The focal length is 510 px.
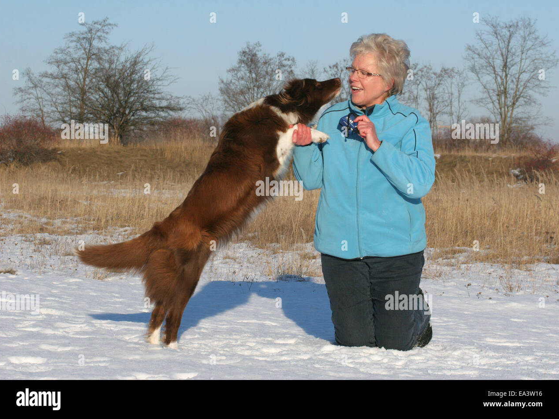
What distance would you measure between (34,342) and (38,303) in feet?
4.36

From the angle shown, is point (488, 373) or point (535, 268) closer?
point (488, 373)

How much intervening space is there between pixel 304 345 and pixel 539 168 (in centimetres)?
1754

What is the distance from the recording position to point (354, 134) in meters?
3.47

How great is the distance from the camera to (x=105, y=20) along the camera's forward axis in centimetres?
2401

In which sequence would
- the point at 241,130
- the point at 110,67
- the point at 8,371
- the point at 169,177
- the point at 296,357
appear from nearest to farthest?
the point at 8,371, the point at 296,357, the point at 241,130, the point at 169,177, the point at 110,67

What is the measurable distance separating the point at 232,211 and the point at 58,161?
17.7m

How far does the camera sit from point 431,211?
31.7 ft

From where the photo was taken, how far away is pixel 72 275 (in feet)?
20.7

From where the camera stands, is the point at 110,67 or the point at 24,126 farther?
the point at 110,67

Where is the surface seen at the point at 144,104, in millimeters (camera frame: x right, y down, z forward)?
(-6182, -4811, 23247)

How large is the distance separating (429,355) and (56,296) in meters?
3.49

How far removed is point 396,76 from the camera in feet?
11.3

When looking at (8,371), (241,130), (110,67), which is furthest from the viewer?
(110,67)

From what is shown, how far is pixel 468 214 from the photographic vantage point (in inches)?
367

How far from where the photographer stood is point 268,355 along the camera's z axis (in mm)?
3266

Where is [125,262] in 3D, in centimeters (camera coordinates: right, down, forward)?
(-104, 36, 345)

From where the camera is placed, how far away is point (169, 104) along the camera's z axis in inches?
928

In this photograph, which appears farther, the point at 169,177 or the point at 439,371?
the point at 169,177

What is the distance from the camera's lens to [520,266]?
735 cm

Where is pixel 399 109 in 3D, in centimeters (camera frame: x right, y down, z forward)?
(82, -69, 351)

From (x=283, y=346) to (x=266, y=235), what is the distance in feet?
18.6

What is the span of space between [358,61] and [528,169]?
17.7 m
